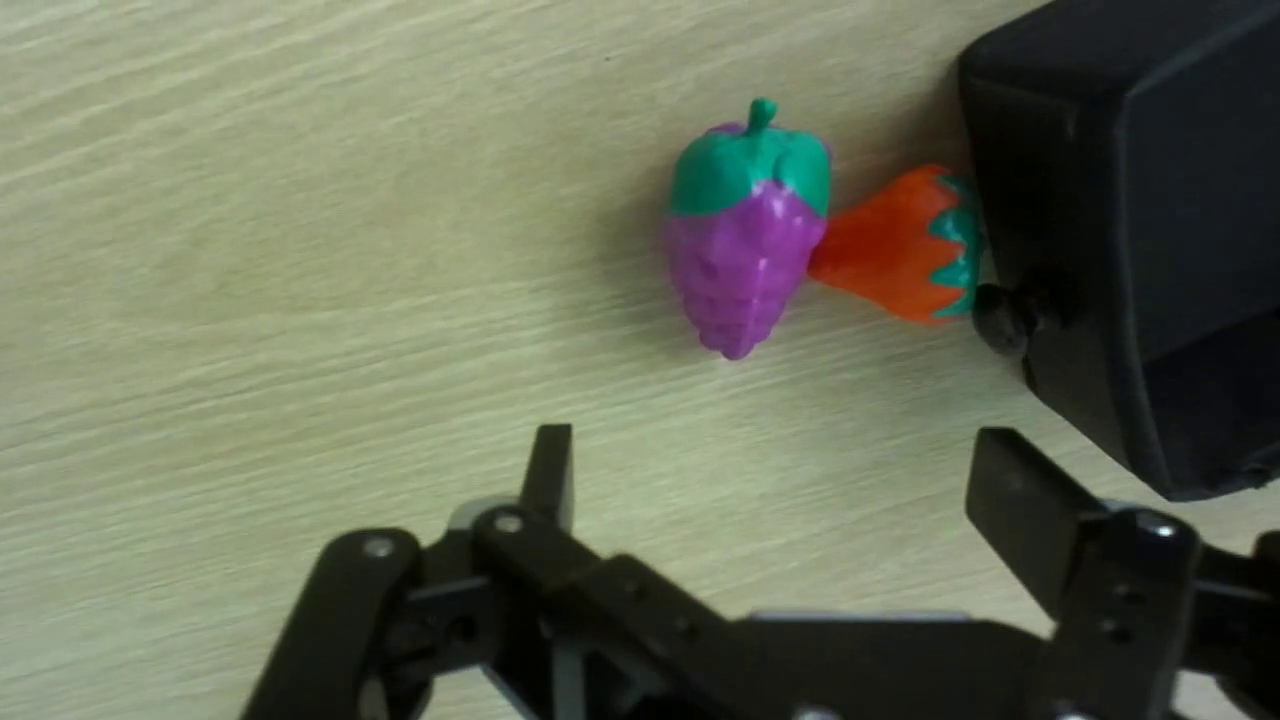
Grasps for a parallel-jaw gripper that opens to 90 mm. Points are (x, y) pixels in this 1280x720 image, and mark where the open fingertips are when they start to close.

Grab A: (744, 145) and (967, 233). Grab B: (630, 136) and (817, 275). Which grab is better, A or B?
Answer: B

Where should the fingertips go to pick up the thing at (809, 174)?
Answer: [[622, 201], [819, 253]]

